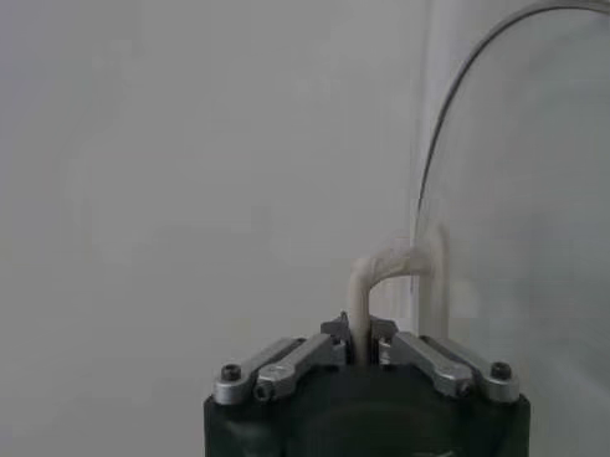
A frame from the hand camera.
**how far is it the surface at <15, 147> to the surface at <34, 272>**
Roughly 14.9cm

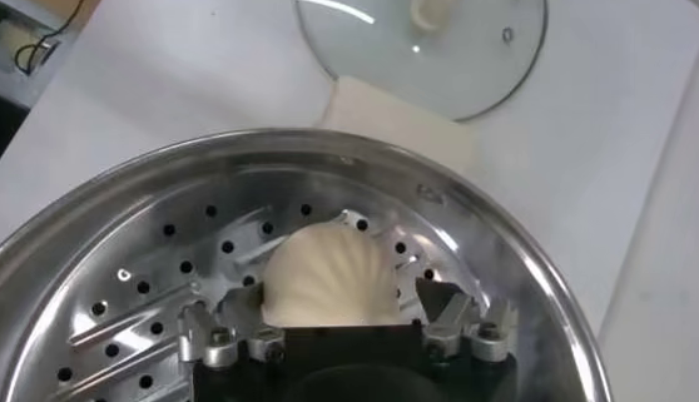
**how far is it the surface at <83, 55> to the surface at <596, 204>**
Roughly 53.7cm

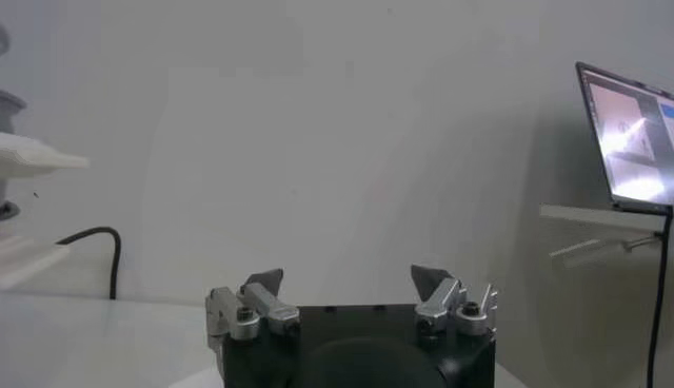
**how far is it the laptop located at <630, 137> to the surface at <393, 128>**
Roughly 41.3cm

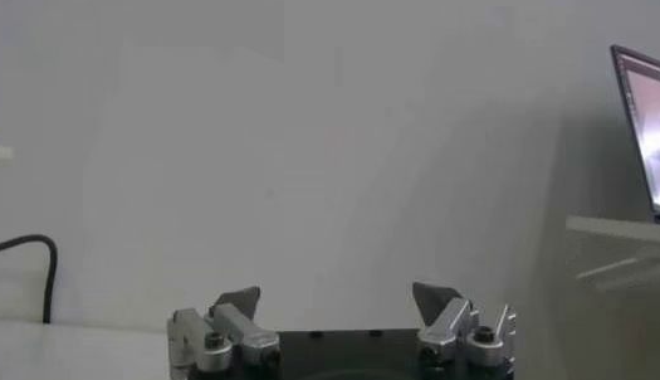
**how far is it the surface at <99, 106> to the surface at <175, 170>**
Roughly 10.9cm

